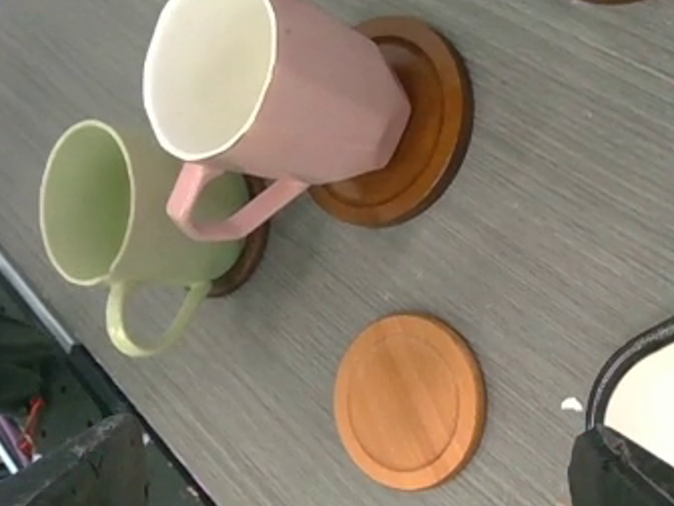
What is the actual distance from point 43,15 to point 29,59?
0.116ft

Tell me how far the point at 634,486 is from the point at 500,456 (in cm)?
30.8

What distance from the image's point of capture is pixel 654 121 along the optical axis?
1.233ft

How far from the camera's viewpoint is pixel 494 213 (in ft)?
1.384

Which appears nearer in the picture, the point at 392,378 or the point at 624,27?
the point at 624,27

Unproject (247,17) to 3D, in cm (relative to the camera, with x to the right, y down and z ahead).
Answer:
(-3.9, -10.4, 40.0)

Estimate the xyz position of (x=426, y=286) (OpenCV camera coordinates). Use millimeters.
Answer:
(46, 17, 443)

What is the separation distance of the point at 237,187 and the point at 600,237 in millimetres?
200

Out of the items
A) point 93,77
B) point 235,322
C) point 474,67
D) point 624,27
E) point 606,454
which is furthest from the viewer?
point 93,77

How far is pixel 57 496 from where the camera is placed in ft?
0.348

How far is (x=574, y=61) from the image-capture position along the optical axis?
40.3 cm

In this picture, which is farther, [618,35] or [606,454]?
[618,35]

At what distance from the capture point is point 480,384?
0.414 metres

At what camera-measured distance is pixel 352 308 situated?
472 mm

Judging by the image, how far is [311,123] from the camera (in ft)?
1.259

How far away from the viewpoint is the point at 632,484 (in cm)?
10.9

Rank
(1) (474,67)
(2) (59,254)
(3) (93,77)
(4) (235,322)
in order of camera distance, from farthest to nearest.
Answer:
1. (3) (93,77)
2. (4) (235,322)
3. (2) (59,254)
4. (1) (474,67)

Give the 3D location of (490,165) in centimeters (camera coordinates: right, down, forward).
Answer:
(7.5, -4.2, 42.6)

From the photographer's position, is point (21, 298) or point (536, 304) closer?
point (536, 304)

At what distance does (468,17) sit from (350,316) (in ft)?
0.543

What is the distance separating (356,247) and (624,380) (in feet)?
0.555

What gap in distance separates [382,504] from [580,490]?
1.061 ft

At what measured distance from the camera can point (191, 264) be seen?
19.28 inches
